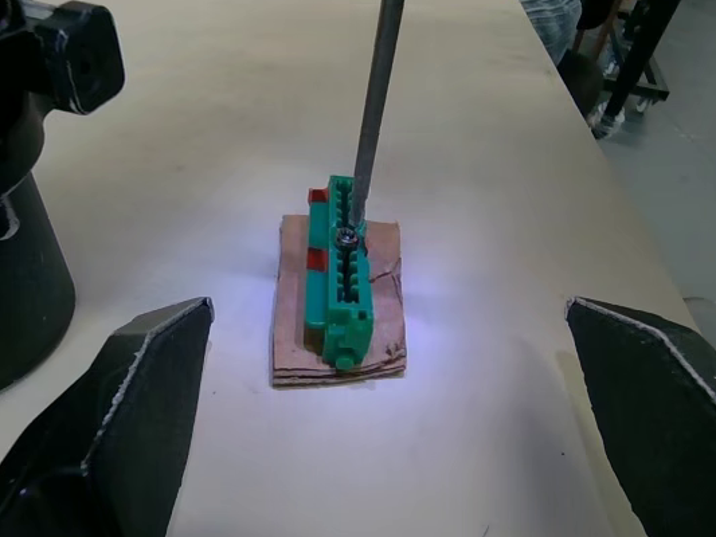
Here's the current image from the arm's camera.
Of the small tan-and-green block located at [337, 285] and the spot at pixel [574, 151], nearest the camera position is the small tan-and-green block located at [337, 285].
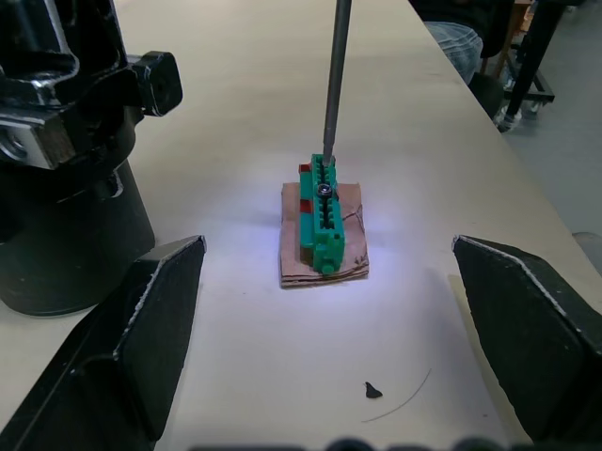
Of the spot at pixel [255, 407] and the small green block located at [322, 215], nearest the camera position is the spot at pixel [255, 407].
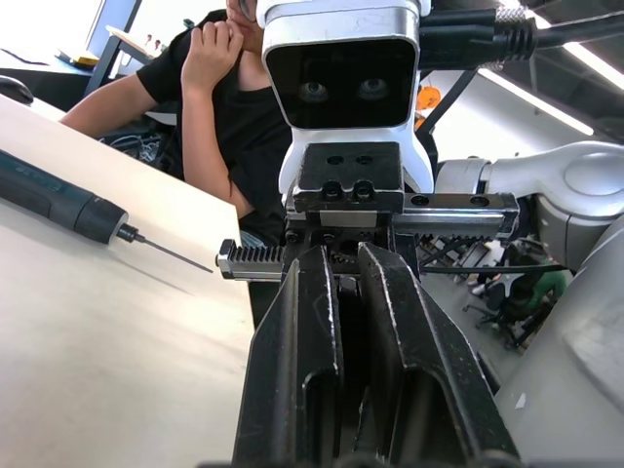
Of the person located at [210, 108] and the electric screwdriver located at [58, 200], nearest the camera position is the electric screwdriver.
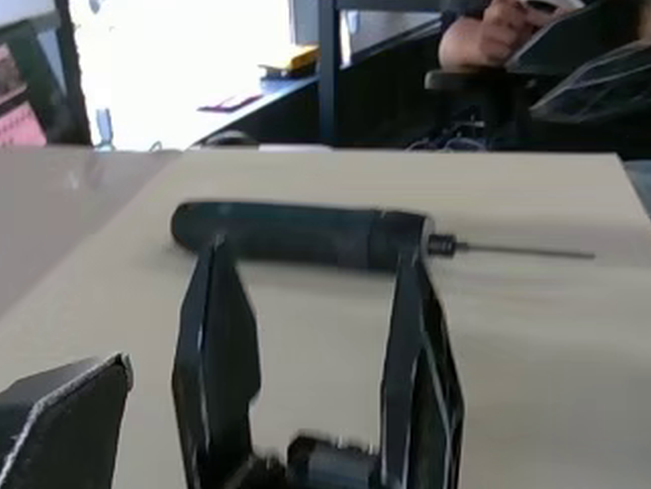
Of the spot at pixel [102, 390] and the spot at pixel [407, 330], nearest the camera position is the spot at pixel [102, 390].
